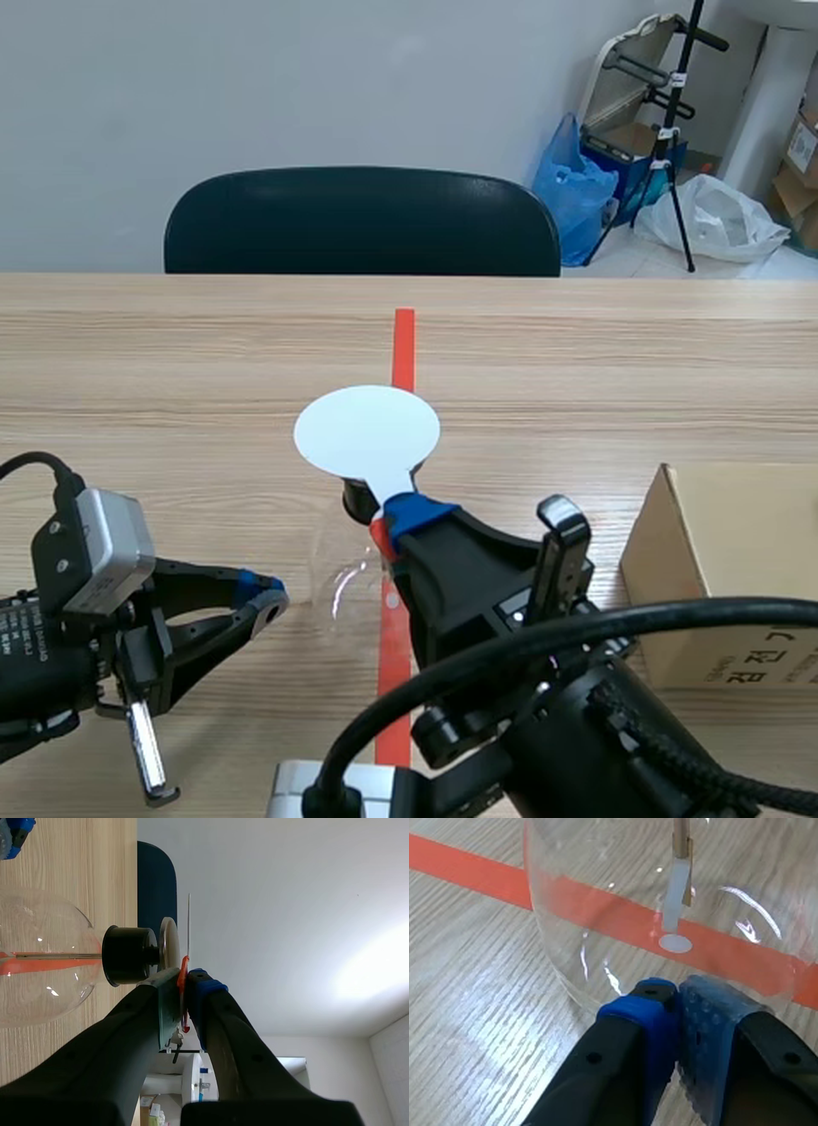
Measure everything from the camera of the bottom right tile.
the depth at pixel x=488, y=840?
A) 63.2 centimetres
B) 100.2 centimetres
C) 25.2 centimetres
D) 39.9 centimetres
C
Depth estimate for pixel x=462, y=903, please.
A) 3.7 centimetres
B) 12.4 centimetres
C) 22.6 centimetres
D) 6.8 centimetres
C
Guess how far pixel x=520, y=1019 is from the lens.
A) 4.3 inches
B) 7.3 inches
B
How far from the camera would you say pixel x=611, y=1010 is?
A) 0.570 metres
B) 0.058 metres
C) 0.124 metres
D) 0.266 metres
C
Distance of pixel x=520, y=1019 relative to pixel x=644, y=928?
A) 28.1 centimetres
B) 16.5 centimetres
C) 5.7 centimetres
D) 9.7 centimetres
C
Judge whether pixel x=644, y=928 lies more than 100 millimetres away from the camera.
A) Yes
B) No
A
